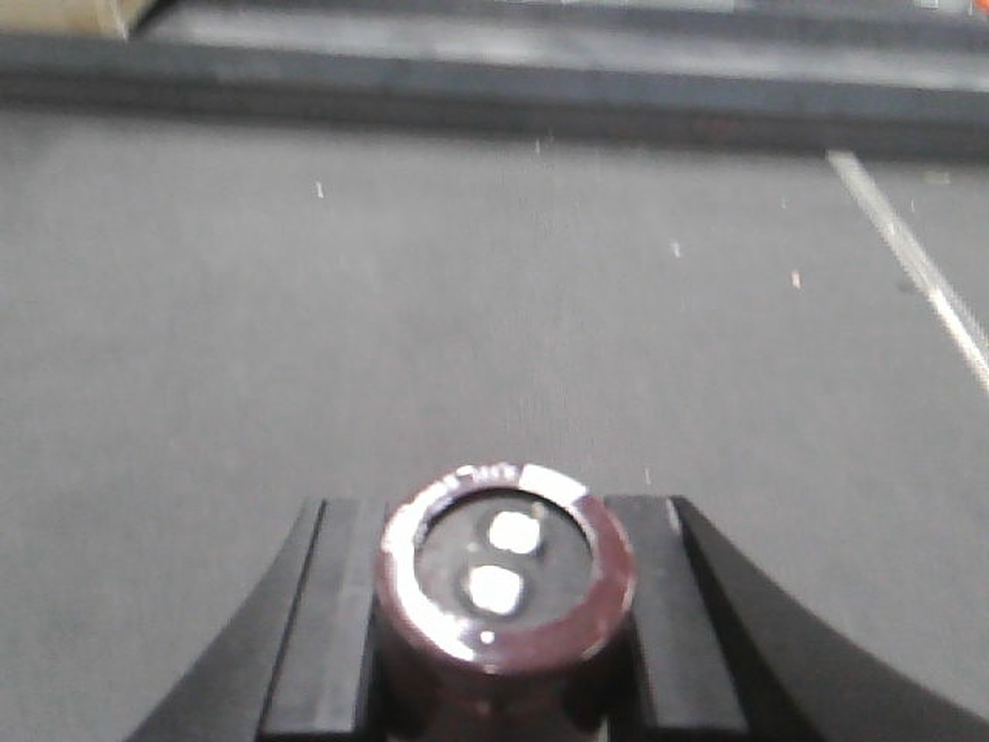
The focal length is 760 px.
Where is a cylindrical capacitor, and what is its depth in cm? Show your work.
Location: (506, 586)
Edge pixels: (379, 602), (629, 602)
Size in pixels = 629 - 379 = 250 px
Actual size ≈ 2.8 cm
Depth = focal length × actual size / size in pixels = 760 × 2.8 / 250 = 8.5 cm
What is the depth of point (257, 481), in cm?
44.9
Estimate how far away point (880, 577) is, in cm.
43.6
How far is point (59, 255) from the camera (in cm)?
58.0
